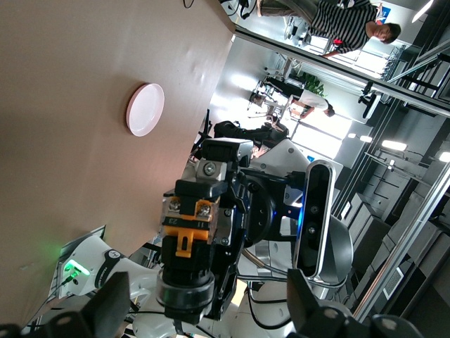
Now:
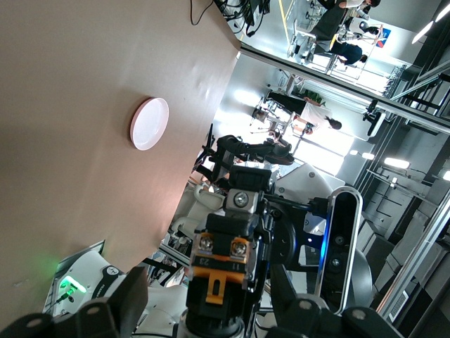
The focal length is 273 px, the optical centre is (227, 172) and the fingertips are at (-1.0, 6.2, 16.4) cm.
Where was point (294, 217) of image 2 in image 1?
[273, 190]
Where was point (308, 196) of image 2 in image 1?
[287, 170]
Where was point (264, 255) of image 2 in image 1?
[243, 225]
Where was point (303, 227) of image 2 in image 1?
[283, 199]
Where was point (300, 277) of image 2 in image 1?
[285, 247]
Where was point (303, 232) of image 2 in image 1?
[283, 204]
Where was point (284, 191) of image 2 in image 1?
[265, 167]
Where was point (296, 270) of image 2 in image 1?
[277, 239]
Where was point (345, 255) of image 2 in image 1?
[320, 223]
